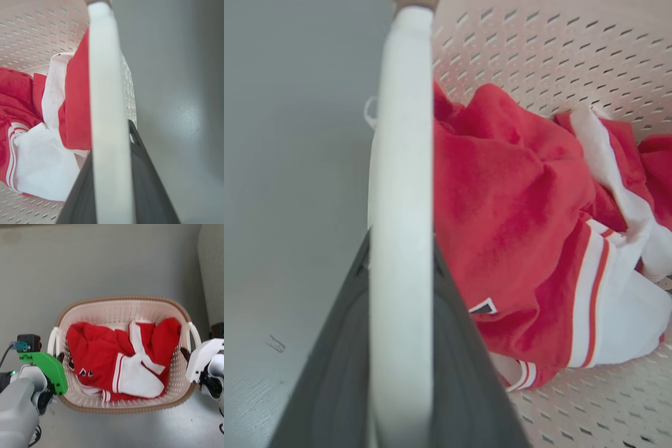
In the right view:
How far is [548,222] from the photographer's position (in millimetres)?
114

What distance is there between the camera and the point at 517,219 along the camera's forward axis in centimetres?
11.4

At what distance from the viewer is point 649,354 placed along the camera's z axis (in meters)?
0.218

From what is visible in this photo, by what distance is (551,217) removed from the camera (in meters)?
0.114

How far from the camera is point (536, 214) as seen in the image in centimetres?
11.3

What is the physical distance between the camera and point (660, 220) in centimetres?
20.7

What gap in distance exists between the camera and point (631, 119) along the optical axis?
21.9 centimetres
